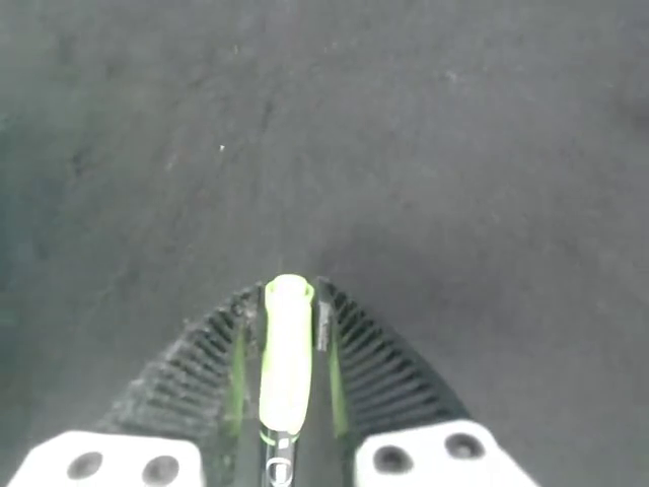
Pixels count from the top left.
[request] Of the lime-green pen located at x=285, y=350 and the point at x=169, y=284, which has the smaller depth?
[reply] lime-green pen located at x=285, y=350
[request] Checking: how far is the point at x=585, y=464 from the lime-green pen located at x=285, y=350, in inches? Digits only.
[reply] 5.3
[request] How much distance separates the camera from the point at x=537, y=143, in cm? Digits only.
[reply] 13.3
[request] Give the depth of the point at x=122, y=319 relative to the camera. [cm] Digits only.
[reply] 14.9
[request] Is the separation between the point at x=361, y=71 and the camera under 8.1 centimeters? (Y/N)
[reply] N
